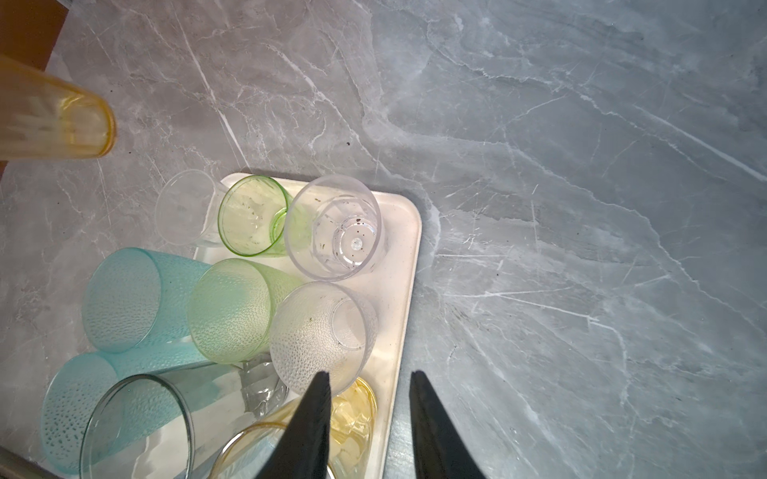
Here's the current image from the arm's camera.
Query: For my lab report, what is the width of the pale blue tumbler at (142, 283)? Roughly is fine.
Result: 86 mm.
